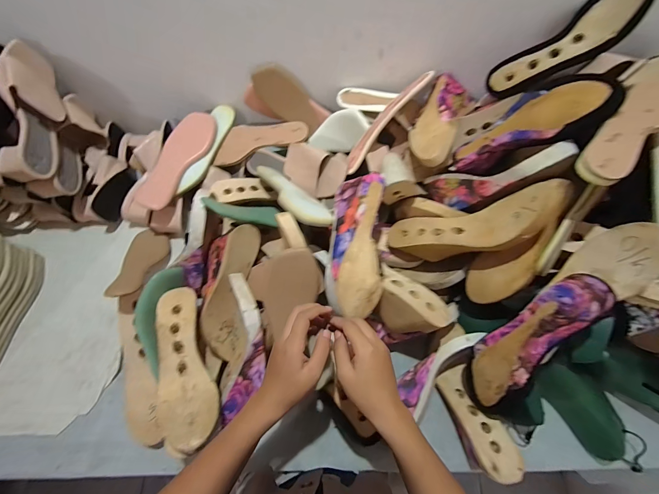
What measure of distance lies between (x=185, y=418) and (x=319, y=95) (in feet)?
2.030

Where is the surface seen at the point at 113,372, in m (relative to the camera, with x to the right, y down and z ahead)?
(-0.381, 0.221, 0.535)

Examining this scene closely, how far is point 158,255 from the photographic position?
24.29 inches

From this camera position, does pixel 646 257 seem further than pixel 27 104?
No

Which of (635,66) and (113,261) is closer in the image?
(635,66)

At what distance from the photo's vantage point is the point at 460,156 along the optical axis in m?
0.533

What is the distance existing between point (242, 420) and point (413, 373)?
0.931 feet

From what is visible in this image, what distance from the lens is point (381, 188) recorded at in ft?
1.551

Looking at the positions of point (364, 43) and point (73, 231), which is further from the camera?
point (73, 231)

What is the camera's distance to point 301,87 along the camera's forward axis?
2.051ft

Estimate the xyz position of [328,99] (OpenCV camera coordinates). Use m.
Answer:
(-0.002, -0.309, 0.636)

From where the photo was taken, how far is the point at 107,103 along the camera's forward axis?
666 mm

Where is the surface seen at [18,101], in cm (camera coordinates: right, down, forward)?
(-51.9, -24.3, 50.7)

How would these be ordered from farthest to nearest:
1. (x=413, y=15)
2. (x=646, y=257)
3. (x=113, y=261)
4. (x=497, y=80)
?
1. (x=113, y=261)
2. (x=497, y=80)
3. (x=413, y=15)
4. (x=646, y=257)

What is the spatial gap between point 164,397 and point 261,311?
191 mm

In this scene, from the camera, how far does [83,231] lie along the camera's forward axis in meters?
0.655

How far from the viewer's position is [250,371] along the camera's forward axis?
0.476 metres

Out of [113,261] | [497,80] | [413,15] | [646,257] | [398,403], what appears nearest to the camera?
[398,403]

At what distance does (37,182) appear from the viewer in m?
0.553

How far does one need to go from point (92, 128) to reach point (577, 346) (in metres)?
0.981

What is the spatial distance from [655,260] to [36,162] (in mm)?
938

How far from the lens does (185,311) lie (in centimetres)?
49.6

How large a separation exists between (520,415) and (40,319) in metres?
0.868
